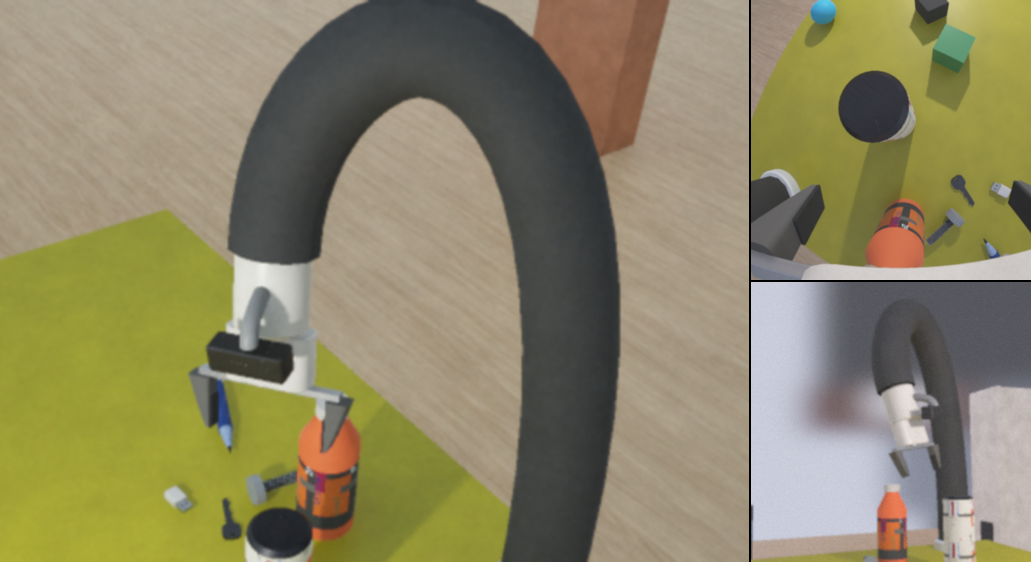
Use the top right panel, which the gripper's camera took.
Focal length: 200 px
Prompt: The bolt at pixel [945, 226] — depth? (in inches)
Response: 9.5 inches

Prompt: Can you measure the bottle at pixel [898, 237] to the block at pixel [932, 9]? (in inches)
Response: 10.7 inches

Prompt: Give the 3D distance separating the surface at [847, 194] and the key at pixel [961, 186]. (in inches)
Response: 6.4 inches

Prompt: Measure how far the ball at pixel [822, 12] and the surface at [1023, 244] are from each other. (in inches)
Response: 19.0 inches

Prompt: How far from the can at pixel [876, 108] is the cube at pixel [952, 48]? (in inches)
Response: 5.7 inches

Prompt: Say the depth of the cube at pixel [952, 48]. (in inches)
Response: 8.4 inches

Prompt: So how far is the bolt at pixel [945, 226] from the USB stick at pixel [1001, 189]? (in inches)
Response: 3.6 inches

